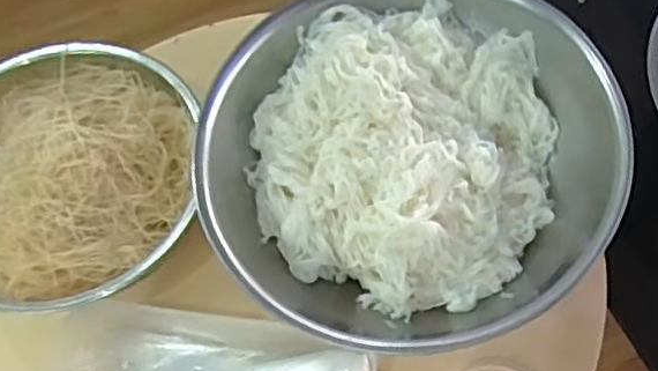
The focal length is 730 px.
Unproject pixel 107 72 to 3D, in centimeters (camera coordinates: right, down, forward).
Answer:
(-20.1, -10.3, 70.9)

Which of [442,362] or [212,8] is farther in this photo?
[212,8]

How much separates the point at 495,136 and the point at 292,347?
26.4cm

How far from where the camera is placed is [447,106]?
2.120ft

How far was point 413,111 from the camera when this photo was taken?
63.9cm

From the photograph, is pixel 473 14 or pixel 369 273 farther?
pixel 473 14

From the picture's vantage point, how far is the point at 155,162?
65.4 centimetres

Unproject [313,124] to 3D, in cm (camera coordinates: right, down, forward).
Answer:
(-1.3, -5.4, 65.6)

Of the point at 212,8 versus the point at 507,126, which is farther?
the point at 212,8

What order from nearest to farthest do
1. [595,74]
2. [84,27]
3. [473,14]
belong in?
[595,74]
[473,14]
[84,27]

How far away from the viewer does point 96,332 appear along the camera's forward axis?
24.58 inches

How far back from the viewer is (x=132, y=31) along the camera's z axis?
177.3 cm

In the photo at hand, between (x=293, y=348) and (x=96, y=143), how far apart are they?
23.9 cm

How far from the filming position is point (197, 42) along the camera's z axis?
0.815 metres

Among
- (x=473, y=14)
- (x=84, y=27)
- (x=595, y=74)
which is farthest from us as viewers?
(x=84, y=27)

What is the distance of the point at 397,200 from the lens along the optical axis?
1.960 ft

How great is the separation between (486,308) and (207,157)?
0.264 metres

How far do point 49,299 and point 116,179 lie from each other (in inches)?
4.32

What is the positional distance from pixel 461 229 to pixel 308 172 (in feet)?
0.462

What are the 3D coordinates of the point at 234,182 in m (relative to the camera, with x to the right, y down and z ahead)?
(-0.080, -0.002, 0.645)

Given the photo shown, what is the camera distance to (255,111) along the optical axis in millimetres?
681

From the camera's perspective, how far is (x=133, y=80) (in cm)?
69.9

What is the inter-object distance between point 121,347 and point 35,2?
1.248m
